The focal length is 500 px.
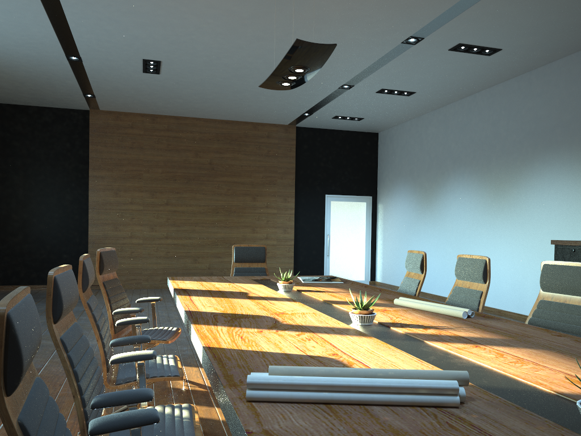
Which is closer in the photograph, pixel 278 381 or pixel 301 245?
pixel 278 381

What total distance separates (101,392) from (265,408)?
1.18 meters

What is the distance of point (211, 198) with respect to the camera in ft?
36.3

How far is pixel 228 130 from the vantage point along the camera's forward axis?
1112 centimetres

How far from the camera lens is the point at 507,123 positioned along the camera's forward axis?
790 centimetres

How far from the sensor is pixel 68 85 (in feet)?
28.3

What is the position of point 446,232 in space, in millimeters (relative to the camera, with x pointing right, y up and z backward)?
(2932, 165, -9461)

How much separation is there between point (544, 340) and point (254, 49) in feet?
18.4

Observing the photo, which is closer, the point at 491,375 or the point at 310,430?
the point at 310,430

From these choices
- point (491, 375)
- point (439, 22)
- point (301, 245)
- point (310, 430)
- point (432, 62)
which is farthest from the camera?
point (301, 245)

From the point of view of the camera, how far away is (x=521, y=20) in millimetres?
5699

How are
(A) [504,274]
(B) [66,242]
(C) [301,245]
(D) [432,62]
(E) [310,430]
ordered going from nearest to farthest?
1. (E) [310,430]
2. (D) [432,62]
3. (A) [504,274]
4. (B) [66,242]
5. (C) [301,245]

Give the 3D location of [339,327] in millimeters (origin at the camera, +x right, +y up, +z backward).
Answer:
(251, -440, -2572)

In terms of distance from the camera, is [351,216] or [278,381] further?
[351,216]

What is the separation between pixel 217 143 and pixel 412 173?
4.29 metres

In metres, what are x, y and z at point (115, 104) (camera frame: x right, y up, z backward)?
(-3.45, 2.69, -9.90)

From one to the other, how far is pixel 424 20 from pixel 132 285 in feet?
25.2

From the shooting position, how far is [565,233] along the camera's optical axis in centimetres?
678

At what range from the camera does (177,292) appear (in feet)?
12.8

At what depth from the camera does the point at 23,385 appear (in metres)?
1.25

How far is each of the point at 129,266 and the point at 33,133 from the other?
326cm

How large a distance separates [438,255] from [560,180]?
124 inches

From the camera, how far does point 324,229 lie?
1191 cm
